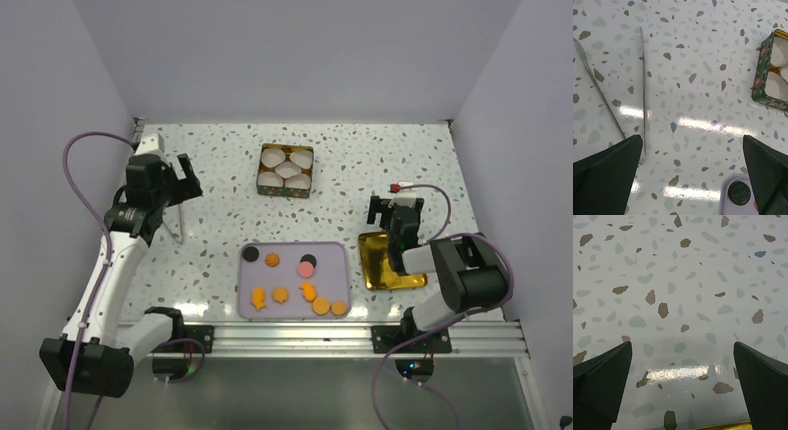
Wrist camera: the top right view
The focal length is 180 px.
Question: How much space is there between your fingertips and the black cookie at x=739, y=192? Reply in plain English.
Answer: The black cookie at x=739, y=192 is 0.273 metres away.

Question: Give the horizontal offset in the image from the fingertips to the green tin at x=761, y=76. Reply in plain English.
Answer: 0.147 metres to the right.

Question: How far ahead of the fingertips, along the gripper's axis, is the green tin at x=761, y=76? Reply in plain English.
Answer: Approximately 0.239 metres.

